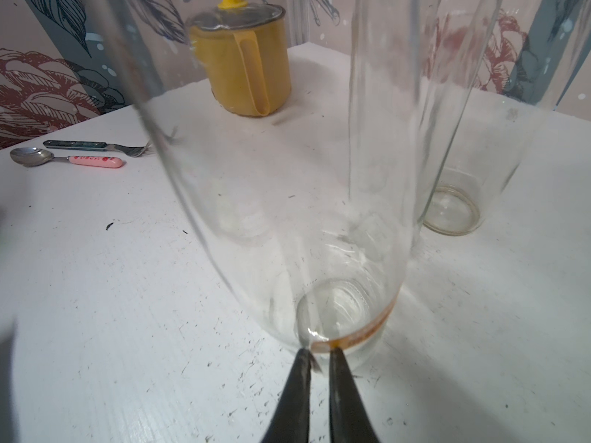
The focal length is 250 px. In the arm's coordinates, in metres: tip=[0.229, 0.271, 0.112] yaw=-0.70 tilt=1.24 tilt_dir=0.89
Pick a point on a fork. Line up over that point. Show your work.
Fork: at (133, 151)
Spot straight below the gripper: (328, 413)
Error right in the picture ≈ -0.296 m
Error up in the picture ≈ 0.304 m
Picture right, in the arm's axes = (cos(yaw), sin(yaw)) = (cos(-0.70), sin(-0.70)) = (0.765, -0.644)
Picture up, in the arm's axes = (-sin(yaw), cos(yaw)) = (0.644, 0.765)
Move = error right × picture right + error up × picture up = -0.296 × (0.765, -0.644) + 0.304 × (0.644, 0.765) = (-0.031, 0.423) m
Target = tip + move = (0.229, 0.271) + (-0.031, 0.423) = (0.198, 0.694) m
Length of the move = √((-0.031)² + 0.423²) = 0.424 m
Lined up before the move (within 0.02 m)? 0.424 ≥ 0.02, so no
